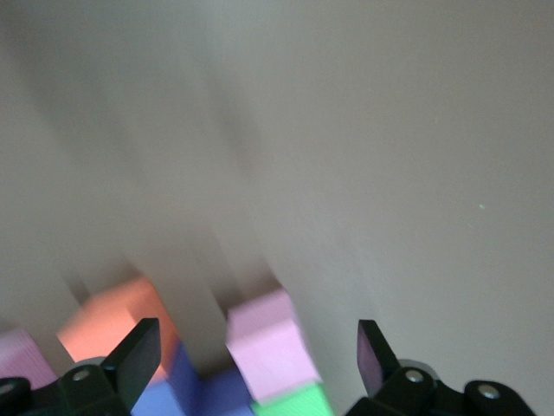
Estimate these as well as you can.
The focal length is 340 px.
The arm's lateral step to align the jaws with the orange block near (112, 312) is 5.2 inches to the left.
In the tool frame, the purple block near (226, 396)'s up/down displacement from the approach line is 4.9 inches down.
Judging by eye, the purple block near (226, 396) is 12.4 inches from the camera.
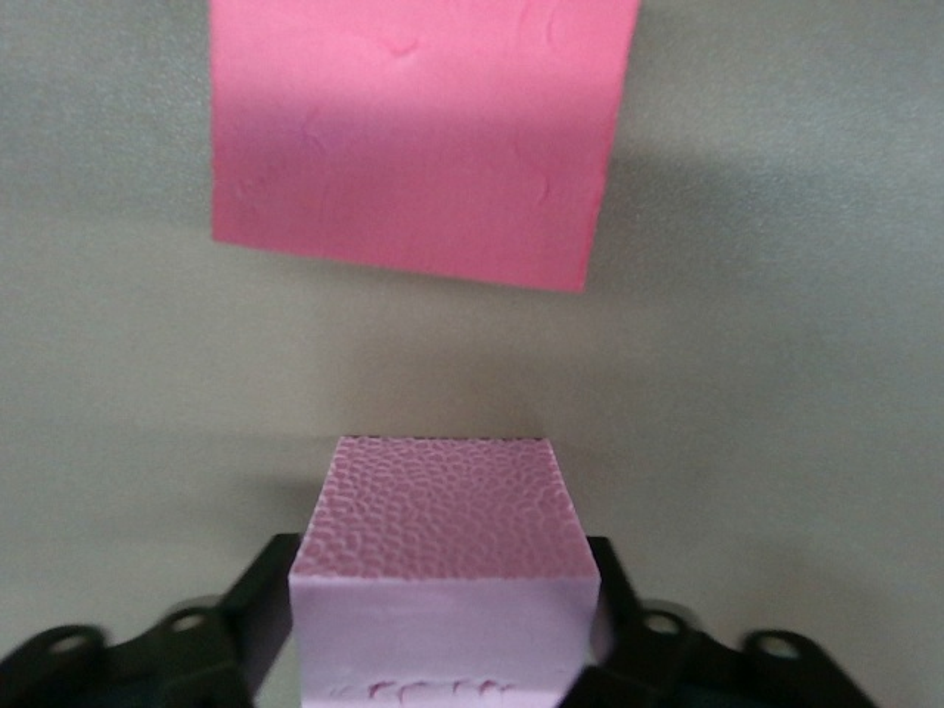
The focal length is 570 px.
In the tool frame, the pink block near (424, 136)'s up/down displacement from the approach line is 4.0 inches up.
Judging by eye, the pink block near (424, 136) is 3.3 inches from the camera.
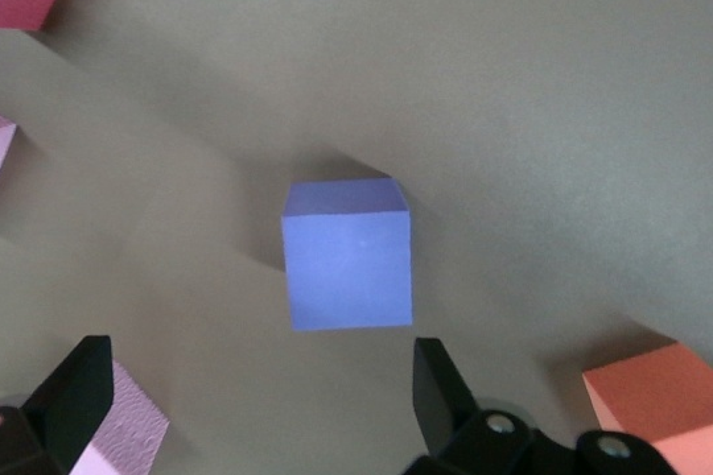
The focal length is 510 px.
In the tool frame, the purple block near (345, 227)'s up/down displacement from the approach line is 1.2 inches up.
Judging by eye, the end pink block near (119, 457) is 11.5 inches from the camera.
